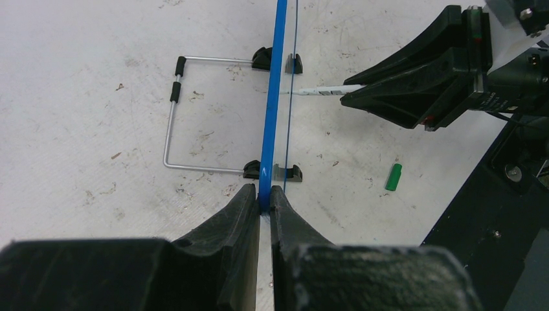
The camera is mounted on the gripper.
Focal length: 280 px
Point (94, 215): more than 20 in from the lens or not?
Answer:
no
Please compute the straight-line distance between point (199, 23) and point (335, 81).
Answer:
about 218 mm
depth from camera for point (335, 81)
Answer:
about 424 mm
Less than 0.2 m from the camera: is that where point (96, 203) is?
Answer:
no
